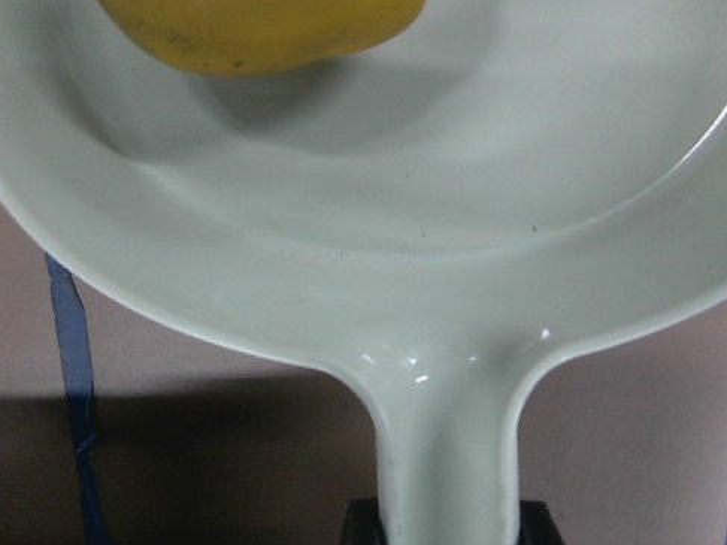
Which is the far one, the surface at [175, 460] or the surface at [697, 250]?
The more distant is the surface at [175, 460].
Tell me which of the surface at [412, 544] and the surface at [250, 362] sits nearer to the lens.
I'd say the surface at [412, 544].
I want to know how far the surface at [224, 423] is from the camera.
Somewhere near 24.4 centimetres.
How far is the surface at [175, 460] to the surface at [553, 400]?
Roughly 13.5 centimetres.
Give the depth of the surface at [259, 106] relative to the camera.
19.0 centimetres or so.
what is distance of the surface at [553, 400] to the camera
Around 24.0 centimetres.
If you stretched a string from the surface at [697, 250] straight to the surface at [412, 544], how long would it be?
Roughly 8.9 centimetres.
